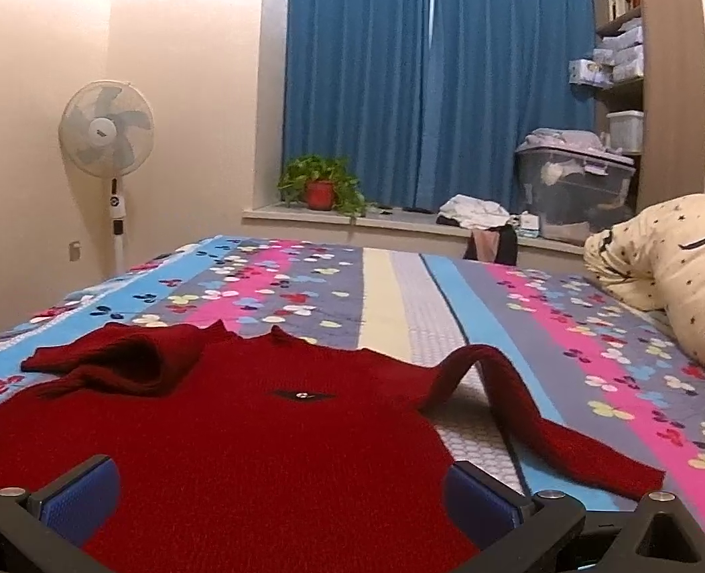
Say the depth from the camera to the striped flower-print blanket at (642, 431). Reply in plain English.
Somewhere near 643 mm.
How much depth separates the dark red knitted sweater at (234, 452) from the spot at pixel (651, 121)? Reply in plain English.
1592 mm farther.
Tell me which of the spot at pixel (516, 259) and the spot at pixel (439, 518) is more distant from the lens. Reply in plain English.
That would be the spot at pixel (516, 259).
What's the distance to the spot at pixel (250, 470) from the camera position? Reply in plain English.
The depth is 453 mm.
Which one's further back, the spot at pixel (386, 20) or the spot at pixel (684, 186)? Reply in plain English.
Farther: the spot at pixel (386, 20)
